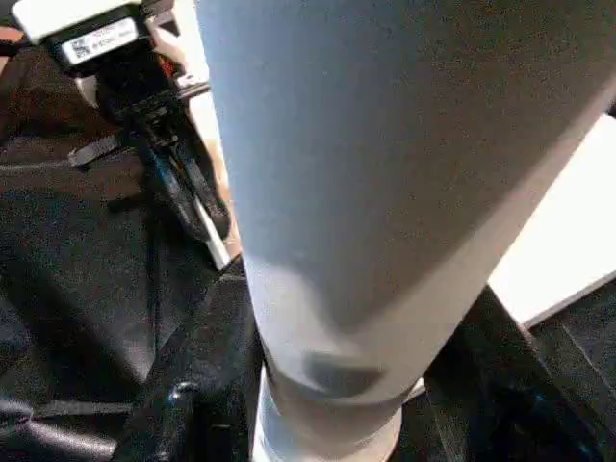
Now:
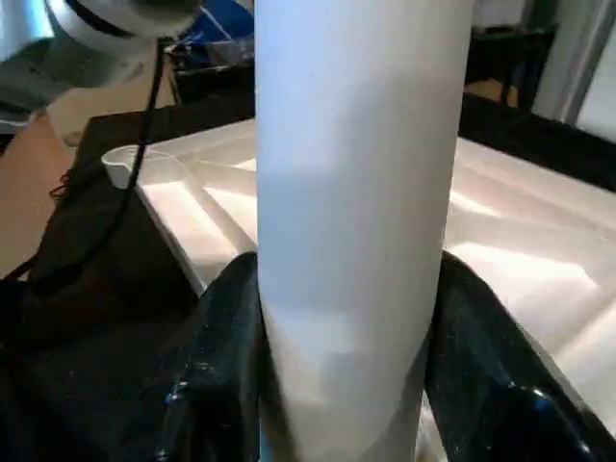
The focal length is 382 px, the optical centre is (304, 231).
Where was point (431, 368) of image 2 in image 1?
on the gripper
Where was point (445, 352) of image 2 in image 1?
on the gripper
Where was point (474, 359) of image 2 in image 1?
on the gripper
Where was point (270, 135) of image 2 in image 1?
moved
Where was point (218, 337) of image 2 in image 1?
on the gripper
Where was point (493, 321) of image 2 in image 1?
on the gripper
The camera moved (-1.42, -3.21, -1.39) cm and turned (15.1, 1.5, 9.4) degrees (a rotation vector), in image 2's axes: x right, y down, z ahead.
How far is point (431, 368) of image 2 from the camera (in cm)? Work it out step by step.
Match in image 1: it moves with the camera, so can't triangulate
Estimated depth ≈ 8.6 cm
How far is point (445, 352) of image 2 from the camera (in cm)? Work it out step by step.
Match in image 1: it moves with the camera, so can't triangulate
Estimated depth ≈ 8.0 cm
